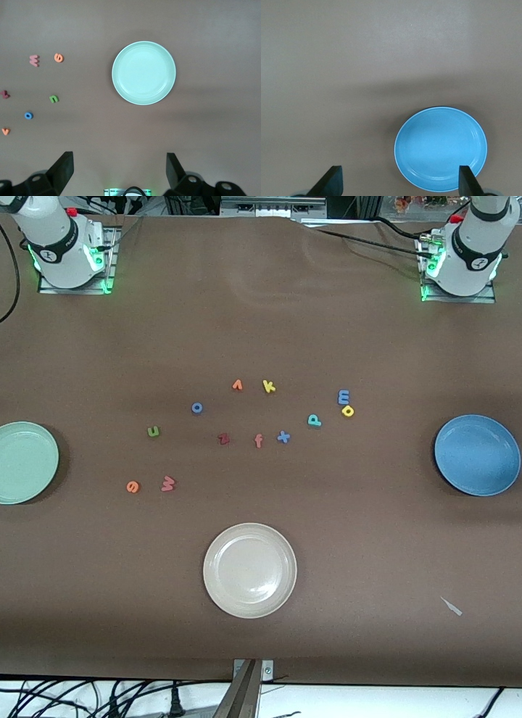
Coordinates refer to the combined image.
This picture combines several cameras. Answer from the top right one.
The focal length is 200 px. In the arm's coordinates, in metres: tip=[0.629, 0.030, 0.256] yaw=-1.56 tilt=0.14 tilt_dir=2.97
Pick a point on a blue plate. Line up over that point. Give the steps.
Blue plate: pixel (440, 149)
Going straight down, the gripper lands at: (412, 96)
Gap right in the picture ≈ 0.062 m
Gap up in the picture ≈ -0.119 m
Picture right, in the arm's axes = (cos(yaw), sin(yaw)) = (cos(-1.56), sin(-1.56)) = (0.011, -1.000)
Picture up, in the arm's axes = (-sin(yaw), cos(yaw)) = (1.000, 0.011)
Move = gap right × picture right + gap up × picture up = 0.062 × (0.011, -1.000) + (-0.119) × (1.000, 0.011) = (-0.118, -0.063) m
Target = tip + move = (0.629, 0.030) + (-0.118, -0.063) = (0.511, -0.033) m
Distance to move = √((-0.118)² + (-0.063)²) = 0.134 m
Lined up already (within 0.02 m)? 0.134 ≥ 0.02, so no
